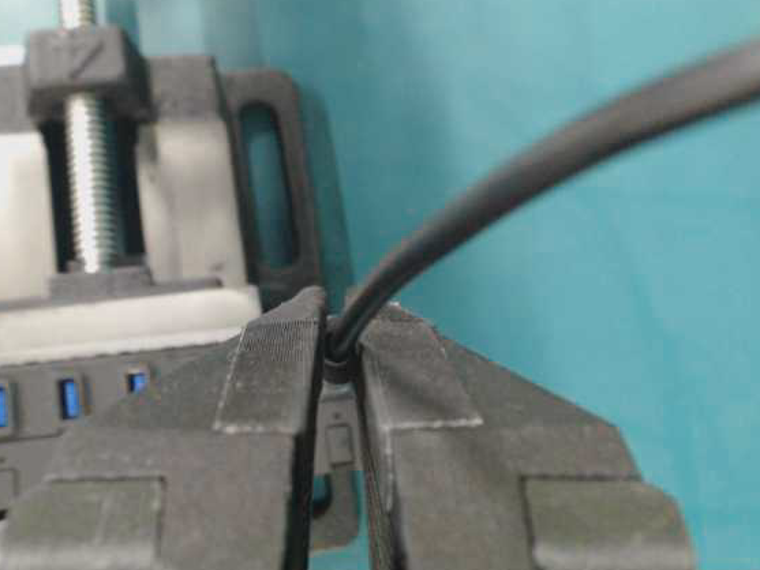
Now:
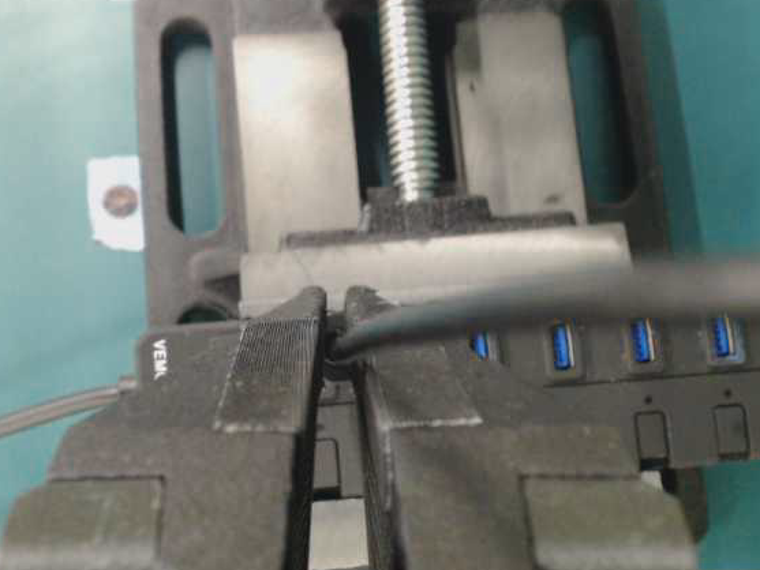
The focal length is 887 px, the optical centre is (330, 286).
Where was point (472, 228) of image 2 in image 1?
[137, 293]
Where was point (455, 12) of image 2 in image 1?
[138, 117]
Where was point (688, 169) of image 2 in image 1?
[346, 240]
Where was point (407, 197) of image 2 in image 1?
[89, 269]
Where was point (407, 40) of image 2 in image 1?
[90, 142]
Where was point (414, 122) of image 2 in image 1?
[94, 208]
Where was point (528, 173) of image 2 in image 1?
[198, 247]
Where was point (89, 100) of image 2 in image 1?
out of view
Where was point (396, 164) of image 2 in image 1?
[78, 241]
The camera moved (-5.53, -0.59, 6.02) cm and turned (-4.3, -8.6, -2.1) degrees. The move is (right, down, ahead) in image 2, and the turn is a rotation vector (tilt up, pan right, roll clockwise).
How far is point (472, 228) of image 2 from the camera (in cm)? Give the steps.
In image 1: (137, 293)
Lens distortion: small
Without the rotation = (137, 293) rotated by (4.3, 8.6, 2.1) degrees = (274, 222)
Shift in x = 274 - 472 = -198 px
Pixels from centre = 274 - 330 = -56 px
Depth = (focal length · move right - pixels from centre · move ahead) / shift = (887 · (-5.53) - (-56) · 6.02) / (-198) = (-4905.11 - (-337.12)) / (-198) = -4567.99 / (-198) = 23.1 cm
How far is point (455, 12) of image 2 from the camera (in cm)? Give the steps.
In image 1: (138, 117)
Lens distortion: small
Without the rotation = (138, 117) rotated by (4.3, 8.6, 2.1) degrees = (279, 46)
Shift in x = 279 - 455 = -176 px
Pixels from centre = 279 - 330 = -51 px
Depth = (focal length · move right - pixels from centre · move ahead) / shift = (887 · (-5.53) - (-51) · 6.02) / (-176) = (-4905.11 - (-307.02)) / (-176) = -4598.09 / (-176) = 26.1 cm
